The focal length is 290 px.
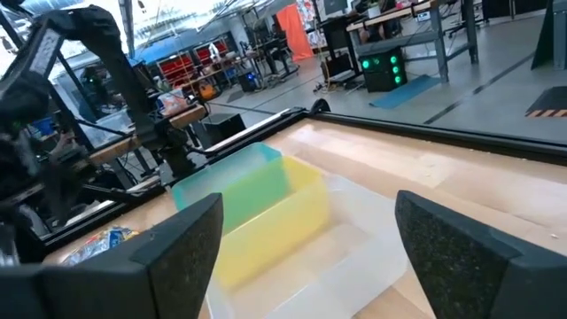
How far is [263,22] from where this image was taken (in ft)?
16.007

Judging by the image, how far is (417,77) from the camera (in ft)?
12.108

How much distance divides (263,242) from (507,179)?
29.2cm

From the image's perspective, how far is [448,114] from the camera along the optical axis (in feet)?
8.133

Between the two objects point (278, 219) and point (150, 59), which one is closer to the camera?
point (278, 219)

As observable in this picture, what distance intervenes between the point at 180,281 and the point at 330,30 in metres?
4.782

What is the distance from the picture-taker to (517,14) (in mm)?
4043

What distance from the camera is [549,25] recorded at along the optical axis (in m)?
2.493

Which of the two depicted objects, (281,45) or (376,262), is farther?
(281,45)

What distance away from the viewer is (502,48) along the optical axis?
3467 millimetres

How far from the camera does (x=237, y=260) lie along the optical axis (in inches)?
12.90

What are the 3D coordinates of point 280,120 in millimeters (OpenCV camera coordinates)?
(-8, -118, 862)

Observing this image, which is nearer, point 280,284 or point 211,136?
point 280,284

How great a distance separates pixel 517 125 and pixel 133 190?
7.723ft

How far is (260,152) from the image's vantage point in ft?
1.718

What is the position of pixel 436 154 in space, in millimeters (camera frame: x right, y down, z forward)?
(230, -7, 428)

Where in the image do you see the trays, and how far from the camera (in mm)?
(308,208), 351 mm

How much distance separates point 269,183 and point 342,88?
14.387 feet
